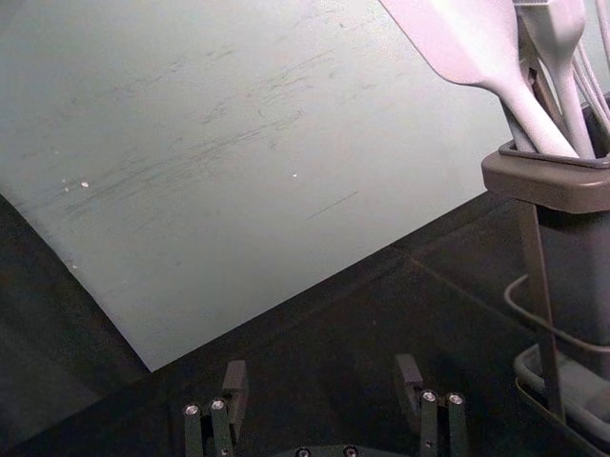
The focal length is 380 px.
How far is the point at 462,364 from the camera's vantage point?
0.285 meters

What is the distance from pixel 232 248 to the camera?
712 mm

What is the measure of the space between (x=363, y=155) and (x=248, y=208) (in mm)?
249

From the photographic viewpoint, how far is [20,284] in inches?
21.43

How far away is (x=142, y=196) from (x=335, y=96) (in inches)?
15.14

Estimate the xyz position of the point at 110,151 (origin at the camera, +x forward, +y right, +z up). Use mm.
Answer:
(595, -313, 113)

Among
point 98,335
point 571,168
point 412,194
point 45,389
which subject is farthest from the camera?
point 412,194

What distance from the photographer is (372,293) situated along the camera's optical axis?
1.277 ft

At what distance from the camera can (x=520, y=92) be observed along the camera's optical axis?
0.158 m

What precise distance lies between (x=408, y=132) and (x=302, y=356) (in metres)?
0.555

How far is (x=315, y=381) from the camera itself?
0.321 metres

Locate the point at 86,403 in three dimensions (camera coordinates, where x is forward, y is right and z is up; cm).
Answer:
(60.6, -35.9, -29.4)

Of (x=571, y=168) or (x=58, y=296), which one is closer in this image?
(x=571, y=168)

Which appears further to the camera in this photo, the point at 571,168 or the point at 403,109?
the point at 403,109

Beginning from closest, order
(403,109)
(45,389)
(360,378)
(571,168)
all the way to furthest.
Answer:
(571,168) → (360,378) → (45,389) → (403,109)

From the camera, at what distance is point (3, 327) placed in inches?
20.84

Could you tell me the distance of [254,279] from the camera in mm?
748

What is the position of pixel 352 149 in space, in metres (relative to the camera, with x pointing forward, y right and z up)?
(0.732, 0.089, 0.144)

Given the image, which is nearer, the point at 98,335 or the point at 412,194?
the point at 98,335

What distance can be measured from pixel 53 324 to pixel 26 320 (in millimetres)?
37

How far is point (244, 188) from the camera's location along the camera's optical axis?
0.685 metres

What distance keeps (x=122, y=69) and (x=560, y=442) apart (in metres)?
0.662

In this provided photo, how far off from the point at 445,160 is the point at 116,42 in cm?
65.3
